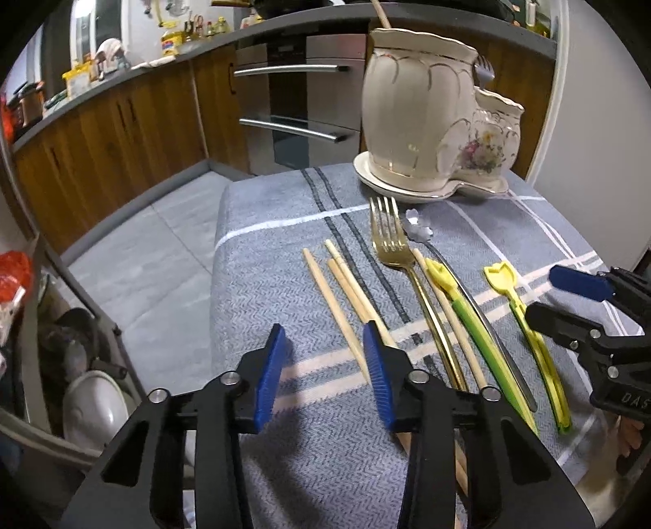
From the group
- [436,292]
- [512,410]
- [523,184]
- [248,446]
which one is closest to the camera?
[512,410]

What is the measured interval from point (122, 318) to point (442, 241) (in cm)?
99.5

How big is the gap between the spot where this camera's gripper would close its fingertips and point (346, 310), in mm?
21

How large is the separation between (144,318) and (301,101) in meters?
0.90

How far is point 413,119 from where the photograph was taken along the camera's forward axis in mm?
147

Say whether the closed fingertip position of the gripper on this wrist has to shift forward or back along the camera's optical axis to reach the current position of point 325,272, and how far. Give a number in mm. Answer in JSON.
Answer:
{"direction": "forward", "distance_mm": 33}

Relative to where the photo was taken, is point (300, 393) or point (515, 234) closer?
point (300, 393)

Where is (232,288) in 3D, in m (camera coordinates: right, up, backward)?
(-0.060, -0.013, -0.152)

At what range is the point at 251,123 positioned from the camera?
0.81 meters

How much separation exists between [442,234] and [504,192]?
0.11 metres

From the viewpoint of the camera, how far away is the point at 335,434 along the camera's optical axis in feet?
0.32

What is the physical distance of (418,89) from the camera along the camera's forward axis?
129 millimetres

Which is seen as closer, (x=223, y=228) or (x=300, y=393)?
(x=300, y=393)

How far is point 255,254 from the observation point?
173 millimetres

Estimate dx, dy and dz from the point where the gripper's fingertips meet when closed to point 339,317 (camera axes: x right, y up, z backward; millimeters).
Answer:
(8, 7, -10)

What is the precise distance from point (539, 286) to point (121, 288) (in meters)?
1.19

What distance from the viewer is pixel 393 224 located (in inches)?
7.63

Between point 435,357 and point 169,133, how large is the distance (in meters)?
1.51

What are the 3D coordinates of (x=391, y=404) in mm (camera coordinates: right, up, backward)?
(21, -42, -68)

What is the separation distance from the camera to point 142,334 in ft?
2.14

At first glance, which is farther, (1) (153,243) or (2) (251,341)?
(1) (153,243)

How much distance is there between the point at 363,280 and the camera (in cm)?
15.9

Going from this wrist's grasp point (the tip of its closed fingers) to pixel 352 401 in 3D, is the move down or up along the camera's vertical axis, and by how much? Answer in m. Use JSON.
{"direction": "down", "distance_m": 0.029}

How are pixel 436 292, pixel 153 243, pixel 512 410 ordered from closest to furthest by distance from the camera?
pixel 512 410 < pixel 436 292 < pixel 153 243

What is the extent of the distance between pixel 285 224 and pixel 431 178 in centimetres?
12.9

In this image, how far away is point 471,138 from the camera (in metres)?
0.16

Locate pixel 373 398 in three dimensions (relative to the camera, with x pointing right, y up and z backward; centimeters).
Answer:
(2.3, -6.3, -10.9)
